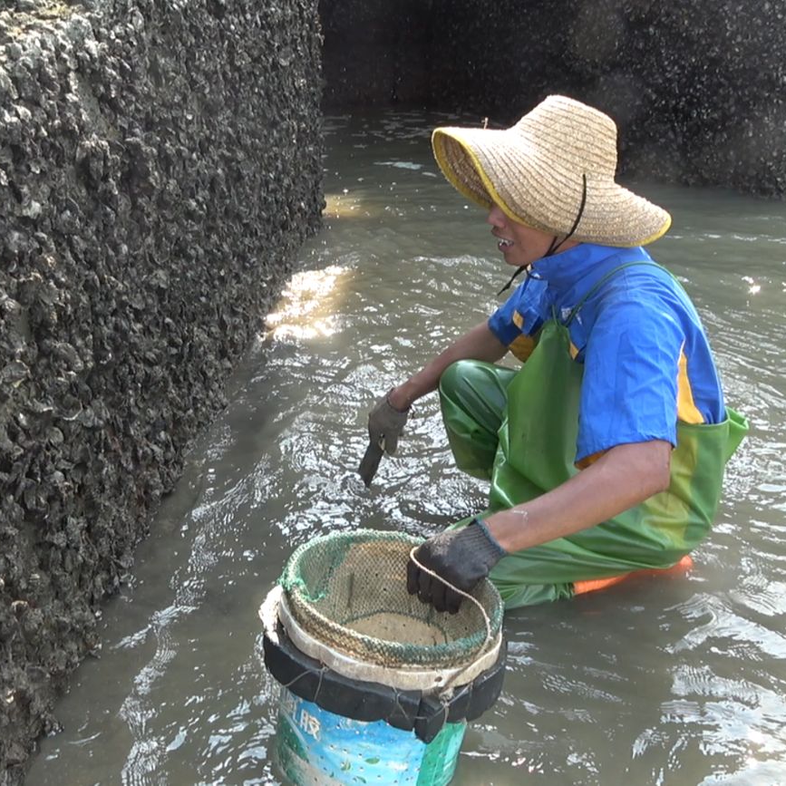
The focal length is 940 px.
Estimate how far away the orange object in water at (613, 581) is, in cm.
291.8
